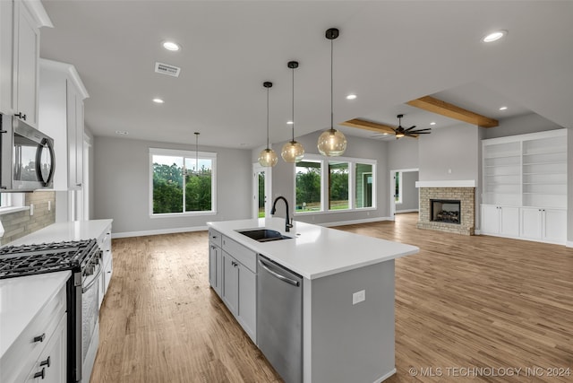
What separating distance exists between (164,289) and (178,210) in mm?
4561

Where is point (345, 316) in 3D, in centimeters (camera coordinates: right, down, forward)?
(38, 80, 171)

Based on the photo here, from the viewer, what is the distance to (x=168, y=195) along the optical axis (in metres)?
7.67

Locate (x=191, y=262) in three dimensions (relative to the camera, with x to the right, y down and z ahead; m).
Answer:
(-1.73, 1.28, 4.80)

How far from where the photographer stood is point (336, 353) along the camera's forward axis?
167cm

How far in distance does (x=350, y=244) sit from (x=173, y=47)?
2.41 meters

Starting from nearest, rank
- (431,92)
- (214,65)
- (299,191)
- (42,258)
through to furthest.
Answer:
(42,258) < (214,65) < (431,92) < (299,191)

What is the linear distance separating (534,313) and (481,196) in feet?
17.2

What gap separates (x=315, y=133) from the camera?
28.5 ft

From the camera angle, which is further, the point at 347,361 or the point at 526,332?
the point at 526,332

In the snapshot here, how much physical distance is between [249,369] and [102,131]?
6.27 meters

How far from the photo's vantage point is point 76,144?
3.04m

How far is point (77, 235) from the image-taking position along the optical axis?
264cm

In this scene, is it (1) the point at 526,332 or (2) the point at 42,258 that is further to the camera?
(1) the point at 526,332

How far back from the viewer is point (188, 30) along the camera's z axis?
2223 millimetres

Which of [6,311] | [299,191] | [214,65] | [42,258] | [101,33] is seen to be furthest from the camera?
[299,191]

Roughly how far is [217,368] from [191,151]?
22.1ft

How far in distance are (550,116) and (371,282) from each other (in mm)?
5537

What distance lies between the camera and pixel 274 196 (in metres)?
7.72

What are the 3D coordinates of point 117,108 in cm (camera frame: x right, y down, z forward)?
(-280, -137, 439)

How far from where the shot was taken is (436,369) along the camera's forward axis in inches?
78.4

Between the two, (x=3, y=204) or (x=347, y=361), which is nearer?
(x=347, y=361)

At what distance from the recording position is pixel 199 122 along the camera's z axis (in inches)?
209
